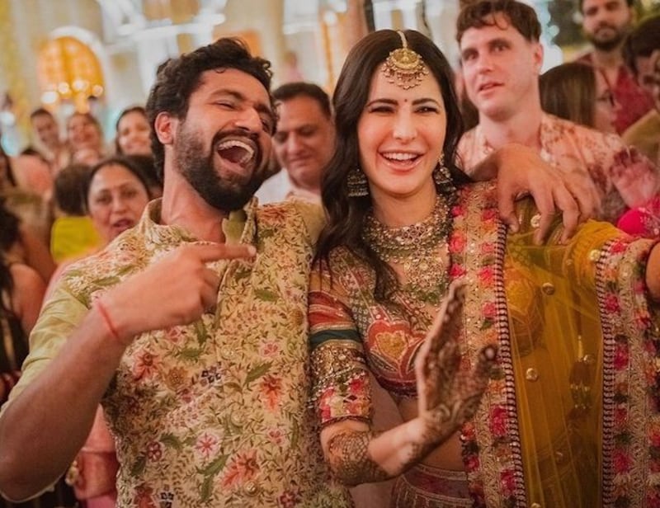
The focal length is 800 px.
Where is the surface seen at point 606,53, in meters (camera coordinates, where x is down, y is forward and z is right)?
(-0.53, 2.11, 0.73)

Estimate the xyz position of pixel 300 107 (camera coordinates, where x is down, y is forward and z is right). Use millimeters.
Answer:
(-427, 2342, -85)

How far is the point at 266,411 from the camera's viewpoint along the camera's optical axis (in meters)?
1.48

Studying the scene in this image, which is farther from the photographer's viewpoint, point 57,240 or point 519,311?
point 57,240

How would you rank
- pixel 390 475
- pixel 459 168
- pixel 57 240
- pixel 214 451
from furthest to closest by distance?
pixel 57 240, pixel 459 168, pixel 214 451, pixel 390 475

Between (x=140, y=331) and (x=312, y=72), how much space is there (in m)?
1.31

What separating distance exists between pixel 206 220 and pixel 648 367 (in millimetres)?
890

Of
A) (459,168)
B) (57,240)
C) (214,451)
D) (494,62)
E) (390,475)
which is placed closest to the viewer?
(390,475)

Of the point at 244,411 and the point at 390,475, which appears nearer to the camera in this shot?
the point at 390,475

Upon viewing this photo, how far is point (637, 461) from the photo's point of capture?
1434 millimetres

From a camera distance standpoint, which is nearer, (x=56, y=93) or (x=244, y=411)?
(x=244, y=411)

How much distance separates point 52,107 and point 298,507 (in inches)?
66.4

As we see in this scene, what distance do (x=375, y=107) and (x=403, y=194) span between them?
6.9 inches

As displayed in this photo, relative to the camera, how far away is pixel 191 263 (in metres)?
1.30

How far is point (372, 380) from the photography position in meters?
1.61

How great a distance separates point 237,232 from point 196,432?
425 millimetres

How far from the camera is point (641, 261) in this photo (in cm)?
135

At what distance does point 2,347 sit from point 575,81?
177cm

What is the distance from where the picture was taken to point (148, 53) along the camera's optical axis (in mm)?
2537

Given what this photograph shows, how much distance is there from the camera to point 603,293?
4.61 feet

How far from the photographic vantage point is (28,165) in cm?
258

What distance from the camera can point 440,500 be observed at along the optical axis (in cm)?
154

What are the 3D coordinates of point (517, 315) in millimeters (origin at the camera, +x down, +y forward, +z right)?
(113, 1479, 346)
